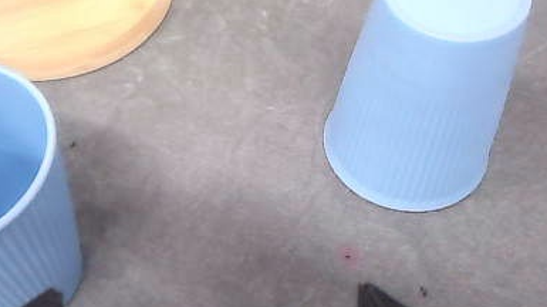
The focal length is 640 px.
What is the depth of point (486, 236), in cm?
31.0
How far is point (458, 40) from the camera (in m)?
0.241
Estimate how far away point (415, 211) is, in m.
0.317
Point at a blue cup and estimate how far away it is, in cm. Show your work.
Pixel: (411, 128)
Endpoints: (353, 53), (504, 96)
Span in pixels = √((504 - 353)² + (96 - 53)²) = 157 px
Real span ≈ 6.6 cm
Depth = focal length × real span / span in pixels = 640 × 6.6 / 157 = 26.9 cm
